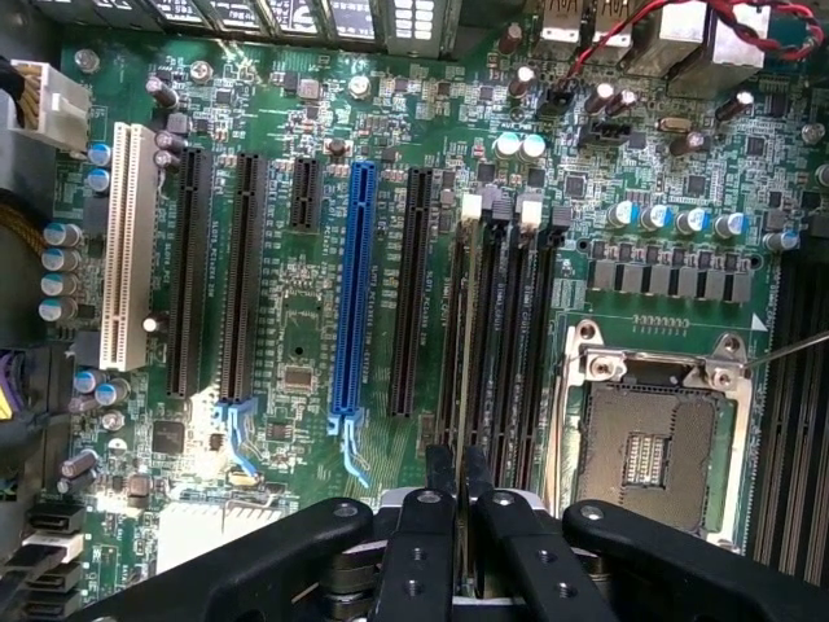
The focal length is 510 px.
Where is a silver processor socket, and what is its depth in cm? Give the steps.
Pixel: (654, 447)
Opposite edges: (551, 420), (745, 440)
Apparent span = √((745 - 551)² + (440 - 420)²) = 195 px
Actual span ≈ 7.6 cm
Distance from the camera = focal length × actual span / apparent span = 510 × 7.6 / 195 = 19.9 cm
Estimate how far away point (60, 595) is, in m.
0.19
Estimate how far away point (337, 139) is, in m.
0.18
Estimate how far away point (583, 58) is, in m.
0.16
